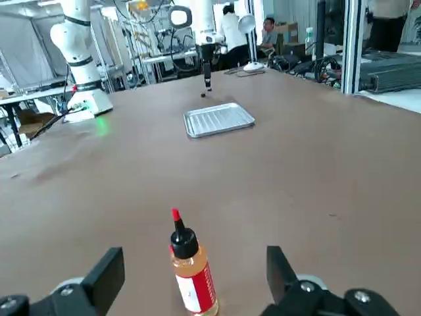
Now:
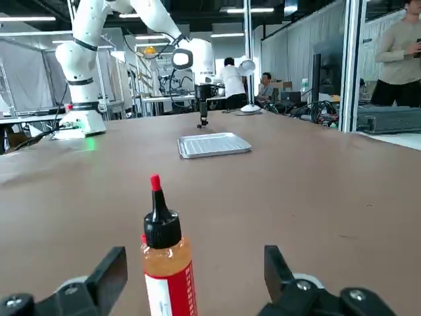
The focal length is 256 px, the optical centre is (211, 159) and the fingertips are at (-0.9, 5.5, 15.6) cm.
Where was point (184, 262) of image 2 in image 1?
[202, 265]
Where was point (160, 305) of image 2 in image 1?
[188, 293]
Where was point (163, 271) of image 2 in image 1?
[188, 273]
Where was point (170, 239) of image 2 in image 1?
[191, 252]
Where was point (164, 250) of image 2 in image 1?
[187, 259]
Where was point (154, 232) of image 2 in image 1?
[179, 249]
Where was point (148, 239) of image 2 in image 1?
[175, 252]
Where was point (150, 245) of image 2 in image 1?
[177, 256]
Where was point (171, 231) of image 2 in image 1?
[191, 246]
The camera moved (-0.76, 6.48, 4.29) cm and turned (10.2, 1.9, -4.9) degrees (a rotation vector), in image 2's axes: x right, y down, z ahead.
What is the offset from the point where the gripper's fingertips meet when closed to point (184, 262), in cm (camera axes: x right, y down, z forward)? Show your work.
In image 1: (202, 265)
Lens distortion: small
Corrected for the turn = (202, 265) rotated by (-10.2, -1.9, 4.9) degrees = (180, 322)
Shift in y = 322 - 262 = 60 px
Pixels from centre = 322 - 159 = 163 px
Depth = (focal length * move down - pixels from centre * move ahead) / shift = (256 * 6.48 - 163 * 4.29) / 60 = (1658.88 - 699.27) / 60 = 959.61 / 60 = 16.0 cm
Right of the camera = (x - centre x) * depth / focal length = (184 - 211) * 16.0 / 256 = -1.7 cm
Down from the camera = (y - centre y) * depth / focal length = (262 - 159) * 16.0 / 256 = 6.4 cm
From the fingertips = (right, down, depth) - fingertips = (-1.7, 6.4, 16.0) - (-0.9, 5.5, 15.6) = (-0.8, 0.9, 0.4) cm
Between the fingers? maybe
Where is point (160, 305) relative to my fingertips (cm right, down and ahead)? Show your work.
In image 1: (188, 293)
Lens distortion: small
Corrected for the turn = (188, 293) rotated by (-10.2, -1.9, 4.9) degrees = (161, 355)
Shift in y = 355 - 305 = 50 px
Pixels from centre = 355 - 159 = 196 px
Depth = (focal length * move down - pixels from centre * move ahead) / shift = (256 * 6.48 - 196 * 4.29) / 50 = (1658.88 - 840.84) / 50 = 818.04 / 50 = 16.4 cm
Right of the camera: about -3.3 cm
Down from the camera: about 9.5 cm
From the fingertips = (right, down, depth) - fingertips = (-3.3, 9.5, 16.4) - (-0.9, 5.5, 15.6) = (-2.4, 4.0, 0.8) cm
Between the fingers? no
